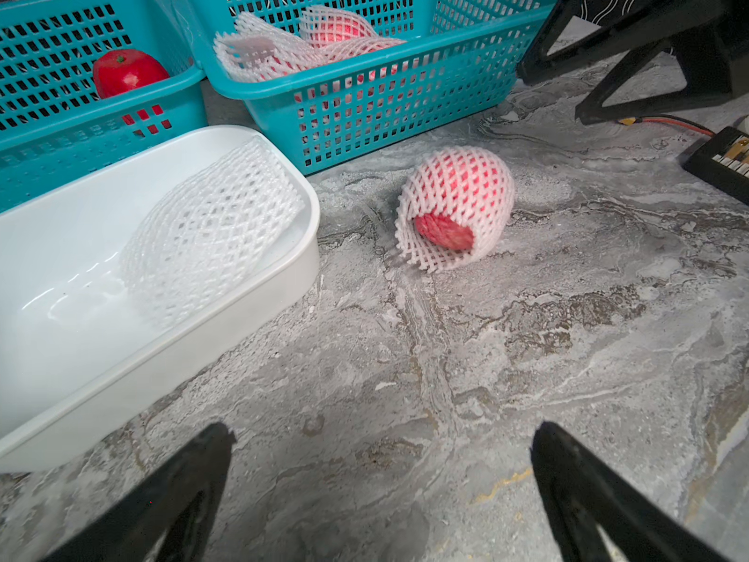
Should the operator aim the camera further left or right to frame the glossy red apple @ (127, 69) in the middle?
Left.

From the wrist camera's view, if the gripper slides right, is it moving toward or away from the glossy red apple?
Away from.

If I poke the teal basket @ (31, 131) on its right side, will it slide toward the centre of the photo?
No.

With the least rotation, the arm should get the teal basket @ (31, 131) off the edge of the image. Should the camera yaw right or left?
Right.

